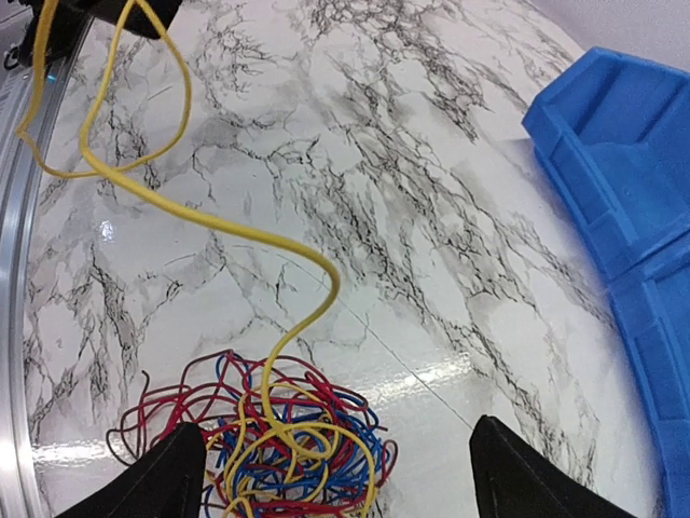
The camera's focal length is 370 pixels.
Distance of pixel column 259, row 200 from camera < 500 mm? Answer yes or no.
yes

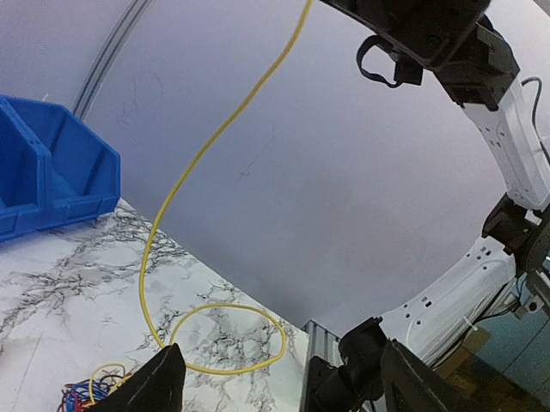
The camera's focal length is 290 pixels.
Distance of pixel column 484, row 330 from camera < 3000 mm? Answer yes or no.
yes

